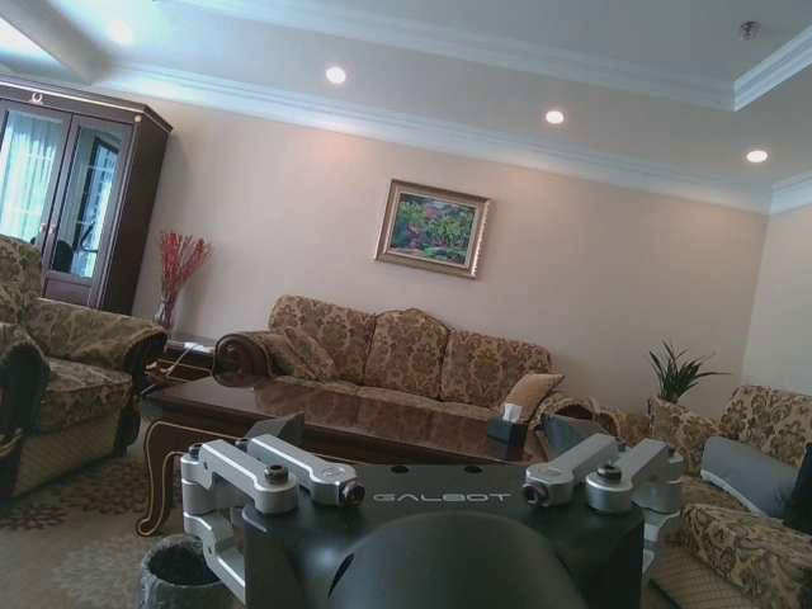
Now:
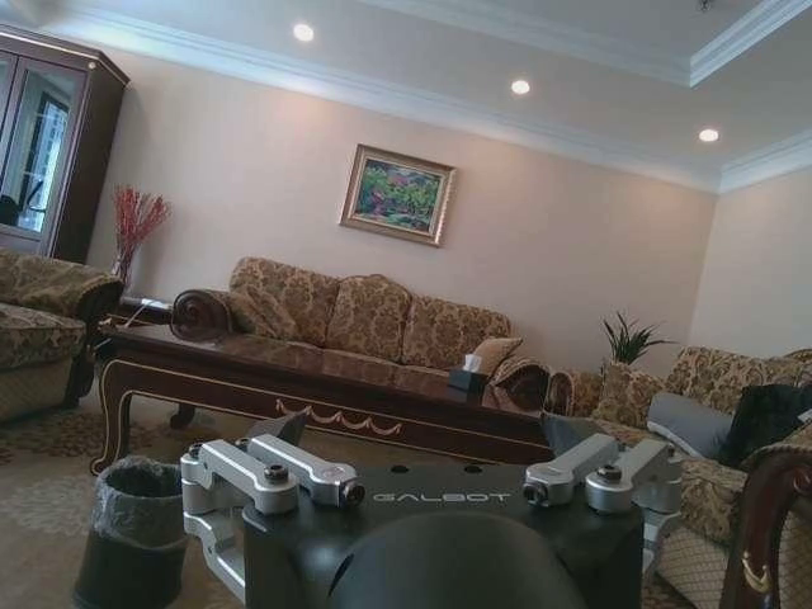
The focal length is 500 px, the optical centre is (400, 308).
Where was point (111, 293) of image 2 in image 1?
[155, 343]
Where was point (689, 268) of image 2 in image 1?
[740, 293]
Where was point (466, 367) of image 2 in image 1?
[506, 416]
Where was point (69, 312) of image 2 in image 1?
[117, 365]
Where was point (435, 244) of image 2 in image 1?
[472, 276]
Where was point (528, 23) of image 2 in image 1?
[560, 57]
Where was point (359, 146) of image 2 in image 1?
[393, 181]
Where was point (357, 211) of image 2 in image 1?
[392, 245]
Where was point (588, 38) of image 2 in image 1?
[623, 68]
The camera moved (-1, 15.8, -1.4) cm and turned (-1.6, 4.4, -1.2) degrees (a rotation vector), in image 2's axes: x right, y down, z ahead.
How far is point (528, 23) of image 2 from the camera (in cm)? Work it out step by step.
In image 1: (560, 57)
Lens distortion: small
Without the rotation = (560, 57) rotated by (1.6, -4.4, 1.2) degrees = (526, 48)
Shift in y = 48 − 23 = 25 px
Pixels from centre = 48 − 308 = -260 px
Depth = (focal length × move down − pixels from centre × move ahead) / shift = (500 × 15.8 − (-260) × (-1.4)) / 25 = (7900 − 364) / 25 = 7536 / 25 = 301.4 cm
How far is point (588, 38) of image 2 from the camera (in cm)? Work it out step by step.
In image 1: (623, 68)
Lens distortion: small
Without the rotation = (623, 68) rotated by (1.6, -4.4, 1.2) degrees = (586, 63)
Shift in y = 63 − 38 = 25 px
Pixels from centre = 63 − 308 = -245 px
Depth = (focal length × move down − pixels from centre × move ahead) / shift = (500 × 15.8 − (-245) × (-1.4)) / 25 = (7900 − 343) / 25 = 7557 / 25 = 302.3 cm
